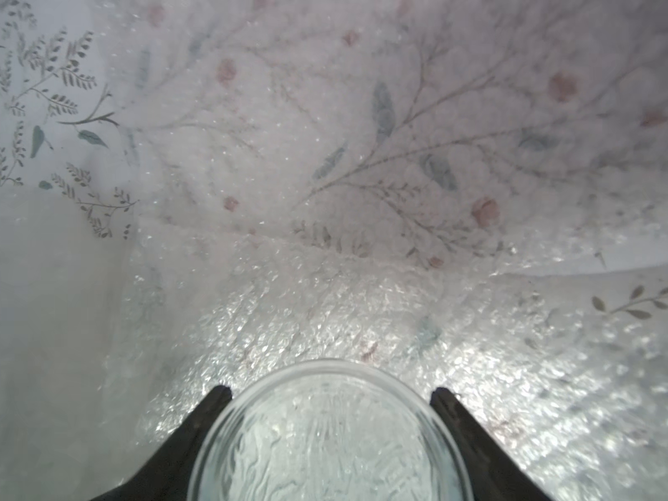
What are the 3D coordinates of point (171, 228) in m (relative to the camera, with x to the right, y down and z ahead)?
(-0.117, -0.015, 0.200)

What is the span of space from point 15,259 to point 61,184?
119 millimetres

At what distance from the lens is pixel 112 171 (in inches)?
8.57

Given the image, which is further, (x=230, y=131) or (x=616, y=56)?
(x=230, y=131)

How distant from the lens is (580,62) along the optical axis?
0.363 ft

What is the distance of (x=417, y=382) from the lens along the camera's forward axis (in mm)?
147

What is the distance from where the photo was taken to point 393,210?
143 mm

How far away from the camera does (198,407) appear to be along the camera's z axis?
7.7 centimetres

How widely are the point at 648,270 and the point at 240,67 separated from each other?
8.60 inches

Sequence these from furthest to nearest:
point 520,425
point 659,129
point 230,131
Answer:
point 230,131
point 520,425
point 659,129

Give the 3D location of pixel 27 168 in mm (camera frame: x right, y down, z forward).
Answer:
(-291, -73, 262)

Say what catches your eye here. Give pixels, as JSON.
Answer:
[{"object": "glass vase", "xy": [331, 437]}]

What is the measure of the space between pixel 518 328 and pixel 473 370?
28mm

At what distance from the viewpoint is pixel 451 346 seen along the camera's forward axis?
0.456 feet

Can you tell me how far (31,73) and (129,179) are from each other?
155mm

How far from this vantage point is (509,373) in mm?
131

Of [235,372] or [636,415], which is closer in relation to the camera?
[636,415]

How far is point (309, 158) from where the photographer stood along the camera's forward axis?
0.513ft
